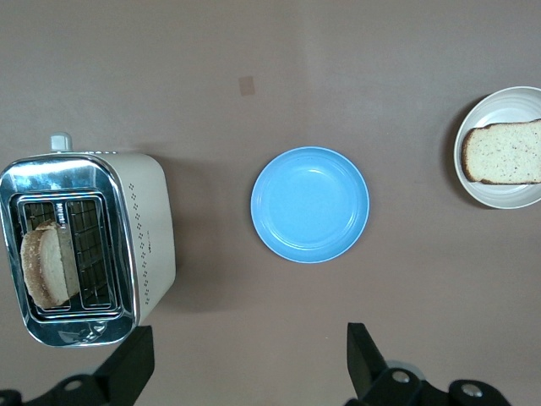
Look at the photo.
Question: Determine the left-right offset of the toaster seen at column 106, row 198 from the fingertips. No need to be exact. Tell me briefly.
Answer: Estimate: 0.19m left.

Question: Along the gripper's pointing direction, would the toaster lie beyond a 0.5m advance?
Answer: No

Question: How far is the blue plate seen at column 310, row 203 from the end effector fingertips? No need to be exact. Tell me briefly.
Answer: About 0.41m from the blue plate.

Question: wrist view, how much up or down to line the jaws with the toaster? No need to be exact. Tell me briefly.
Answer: Offset is 0.05m up.

